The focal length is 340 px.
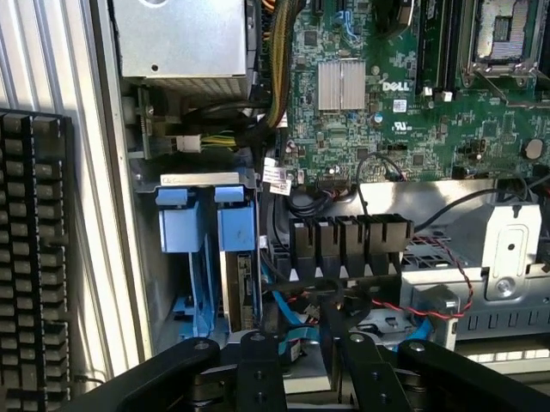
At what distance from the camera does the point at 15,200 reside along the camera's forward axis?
1.015 feet

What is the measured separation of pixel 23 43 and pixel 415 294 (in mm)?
420

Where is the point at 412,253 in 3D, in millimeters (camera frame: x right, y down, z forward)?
(130, 41, 317)

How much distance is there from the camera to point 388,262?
0.28m

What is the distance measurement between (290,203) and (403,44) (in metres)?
0.18

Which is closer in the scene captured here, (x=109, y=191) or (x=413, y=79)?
(x=413, y=79)

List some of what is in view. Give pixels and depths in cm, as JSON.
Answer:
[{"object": "black keyboard", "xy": [34, 258], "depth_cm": 33.1}, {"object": "green motherboard", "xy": [404, 95], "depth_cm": 32.7}, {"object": "disk", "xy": [241, 287], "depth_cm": 21.9}]

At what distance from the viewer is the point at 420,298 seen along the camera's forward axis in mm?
273

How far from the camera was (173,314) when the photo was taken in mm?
252

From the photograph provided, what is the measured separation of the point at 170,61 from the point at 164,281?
0.481 ft

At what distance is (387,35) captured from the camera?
274 millimetres

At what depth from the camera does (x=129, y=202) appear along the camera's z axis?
7.13 inches

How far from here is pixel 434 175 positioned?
1.144 ft

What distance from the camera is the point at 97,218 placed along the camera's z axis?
35.7 cm

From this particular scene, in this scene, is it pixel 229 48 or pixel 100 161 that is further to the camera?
pixel 100 161

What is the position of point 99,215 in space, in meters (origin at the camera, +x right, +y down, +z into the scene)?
(-0.186, 0.006, 0.357)

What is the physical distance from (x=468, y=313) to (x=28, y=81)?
46.0 cm

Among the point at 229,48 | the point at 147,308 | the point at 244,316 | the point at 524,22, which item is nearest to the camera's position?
the point at 229,48
